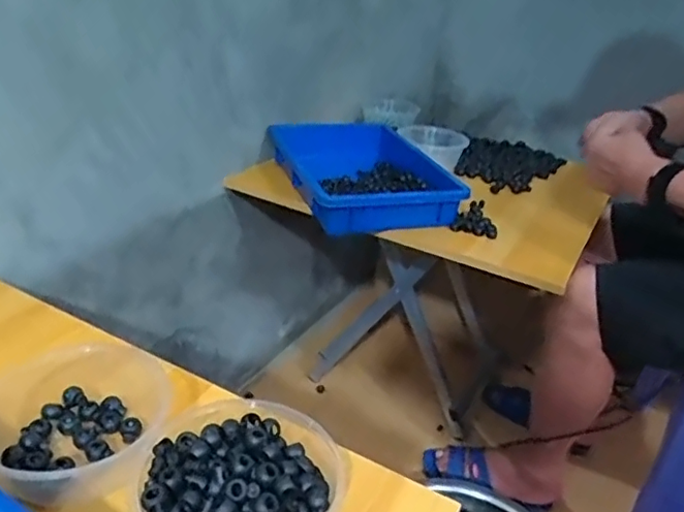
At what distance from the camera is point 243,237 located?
1.052m

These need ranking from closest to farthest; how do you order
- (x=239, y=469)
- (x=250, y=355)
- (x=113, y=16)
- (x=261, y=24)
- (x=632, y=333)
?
(x=239, y=469) → (x=113, y=16) → (x=632, y=333) → (x=261, y=24) → (x=250, y=355)

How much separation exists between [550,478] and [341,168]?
0.616m

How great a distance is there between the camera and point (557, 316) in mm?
779

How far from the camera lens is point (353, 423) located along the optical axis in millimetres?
1134

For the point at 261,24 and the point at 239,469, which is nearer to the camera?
the point at 239,469

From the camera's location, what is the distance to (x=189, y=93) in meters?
0.841

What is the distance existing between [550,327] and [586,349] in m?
0.055

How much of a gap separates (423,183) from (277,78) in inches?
12.02

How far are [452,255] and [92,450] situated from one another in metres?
0.504

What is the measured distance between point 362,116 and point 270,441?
0.834 meters

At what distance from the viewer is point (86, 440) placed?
18.34 inches

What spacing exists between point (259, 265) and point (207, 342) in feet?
0.579

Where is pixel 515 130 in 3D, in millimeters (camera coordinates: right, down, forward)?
(356, -258, 1232)

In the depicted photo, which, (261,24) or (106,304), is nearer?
(106,304)

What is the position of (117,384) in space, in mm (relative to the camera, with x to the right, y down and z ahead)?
(-201, 115, 536)

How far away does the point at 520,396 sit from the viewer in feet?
3.731

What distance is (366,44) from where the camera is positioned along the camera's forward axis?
44.09 inches

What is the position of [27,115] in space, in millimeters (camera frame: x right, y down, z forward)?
(-337, -151, 642)

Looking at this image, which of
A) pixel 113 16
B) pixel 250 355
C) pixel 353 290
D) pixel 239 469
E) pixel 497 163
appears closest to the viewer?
pixel 239 469

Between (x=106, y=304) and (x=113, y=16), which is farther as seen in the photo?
(x=106, y=304)

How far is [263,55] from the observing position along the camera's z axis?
3.062 feet

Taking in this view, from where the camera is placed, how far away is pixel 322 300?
135.6 cm
